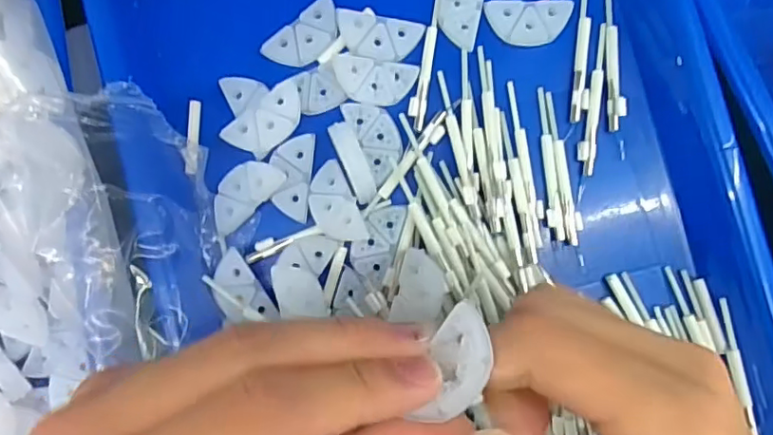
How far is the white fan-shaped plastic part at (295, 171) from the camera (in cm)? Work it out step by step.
Edges: (304, 134), (295, 220)
Actual size ≈ 4.0 cm
Size in the image = sqrt((304 - 295)^2 + (220 - 134)^2) = 86 px
Focal length ≈ 570 px
Depth = focal length * actual size / size in the image = 570 * 4.0 / 86 = 26.5 cm
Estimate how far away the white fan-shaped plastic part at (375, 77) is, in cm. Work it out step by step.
Edges: (331, 63), (417, 78)
Actual size ≈ 3.8 cm
Size in the image = sqrt((417 - 331)^2 + (78 - 63)^2) = 87 px
Depth = focal length * actual size / size in the image = 570 * 3.8 / 87 = 24.9 cm
